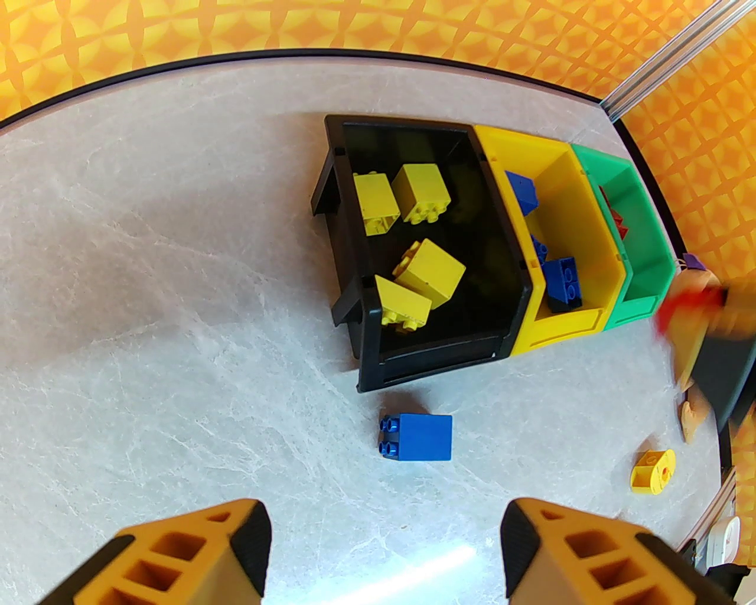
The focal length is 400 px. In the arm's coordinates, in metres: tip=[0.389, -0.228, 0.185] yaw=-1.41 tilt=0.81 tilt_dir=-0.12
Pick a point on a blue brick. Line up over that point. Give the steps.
Blue brick: pixel (420, 438)
Spot straight below the gripper: (282, 459)
Offset right in the picture: about 0.085 m
Offset up in the picture: about 0.016 m
Picture right, in the arm's axes = (cos(yaw), sin(yaw)) = (cos(-1.41), sin(-1.41)) = (0.160, -0.987)
Picture up, in the arm's axes = (-sin(yaw), cos(yaw)) = (0.987, 0.160)
Move = offset right * picture right + offset up * picture up = 0.085 * (0.160, -0.987) + 0.016 * (0.987, 0.160) = (0.029, -0.081) m
New position = tip + move = (0.389, -0.228) + (0.029, -0.081) = (0.418, -0.309) m
Distance to move = sqrt(0.029^2 + (-0.081)^2) = 0.086 m
Lined up already (within 0.02 m)? 0.086 >= 0.02, so no
